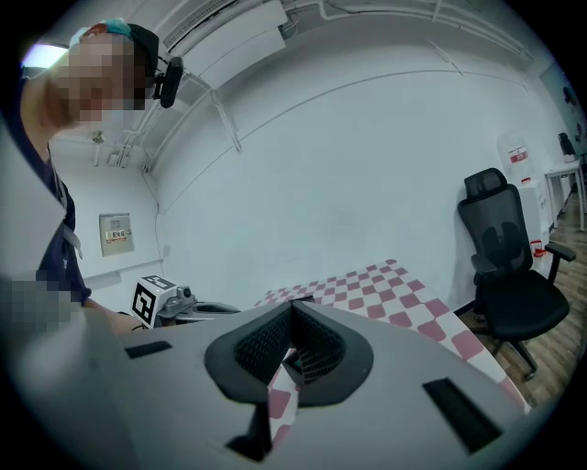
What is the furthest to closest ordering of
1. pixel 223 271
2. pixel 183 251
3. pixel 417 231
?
pixel 183 251 → pixel 223 271 → pixel 417 231

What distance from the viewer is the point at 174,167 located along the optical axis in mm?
1461

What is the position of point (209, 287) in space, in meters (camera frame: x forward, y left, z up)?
(1.390, 0.967, -0.628)

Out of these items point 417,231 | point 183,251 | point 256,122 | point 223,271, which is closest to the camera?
point 417,231

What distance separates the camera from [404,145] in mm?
711

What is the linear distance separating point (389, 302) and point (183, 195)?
211.9 cm

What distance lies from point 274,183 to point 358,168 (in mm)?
616

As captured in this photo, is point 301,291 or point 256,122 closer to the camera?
point 301,291

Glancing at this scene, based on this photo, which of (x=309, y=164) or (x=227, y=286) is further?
(x=227, y=286)

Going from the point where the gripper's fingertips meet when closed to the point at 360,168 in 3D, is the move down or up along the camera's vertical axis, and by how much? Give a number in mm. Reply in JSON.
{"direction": "up", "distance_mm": 490}

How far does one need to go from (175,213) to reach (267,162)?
1465 millimetres

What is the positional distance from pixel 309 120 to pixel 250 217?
91.0 cm

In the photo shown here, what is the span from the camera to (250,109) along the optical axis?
3.431 ft

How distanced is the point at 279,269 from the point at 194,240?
1088 mm

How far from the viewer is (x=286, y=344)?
3.73 inches

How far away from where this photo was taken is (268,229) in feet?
3.545

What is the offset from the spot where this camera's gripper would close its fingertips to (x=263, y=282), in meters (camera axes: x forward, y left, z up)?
(1.037, 0.252, -0.371)

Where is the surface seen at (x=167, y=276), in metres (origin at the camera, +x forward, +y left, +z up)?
(1.770, 2.098, -0.724)

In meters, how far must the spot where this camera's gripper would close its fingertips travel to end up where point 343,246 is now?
0.881

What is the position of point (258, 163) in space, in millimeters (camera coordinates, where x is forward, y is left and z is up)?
(1063, 295, 577)

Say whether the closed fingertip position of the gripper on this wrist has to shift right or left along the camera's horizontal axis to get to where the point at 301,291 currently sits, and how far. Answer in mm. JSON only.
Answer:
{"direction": "right", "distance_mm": 59}

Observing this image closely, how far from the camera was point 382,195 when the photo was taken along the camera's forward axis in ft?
2.638

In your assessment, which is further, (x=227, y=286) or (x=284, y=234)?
(x=227, y=286)

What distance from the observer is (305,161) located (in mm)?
941

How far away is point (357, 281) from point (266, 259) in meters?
0.703

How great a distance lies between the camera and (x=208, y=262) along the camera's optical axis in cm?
134.8

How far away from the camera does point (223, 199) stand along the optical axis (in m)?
1.206
